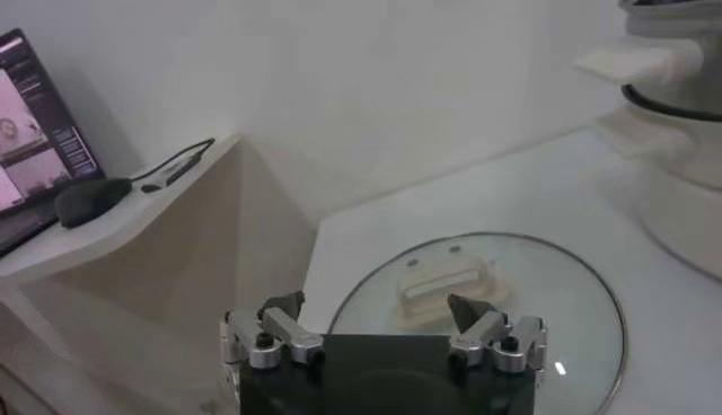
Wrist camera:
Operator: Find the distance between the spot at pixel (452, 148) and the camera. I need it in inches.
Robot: 25.0 inches
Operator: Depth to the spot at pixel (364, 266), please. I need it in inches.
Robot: 20.5 inches
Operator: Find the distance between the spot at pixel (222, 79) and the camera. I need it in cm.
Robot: 61.2 centimeters
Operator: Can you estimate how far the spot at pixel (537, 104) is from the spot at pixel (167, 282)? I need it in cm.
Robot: 82.6 centimeters
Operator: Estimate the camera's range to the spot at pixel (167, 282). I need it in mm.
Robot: 828 millimeters
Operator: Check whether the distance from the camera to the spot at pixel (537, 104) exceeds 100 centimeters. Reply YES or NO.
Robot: NO
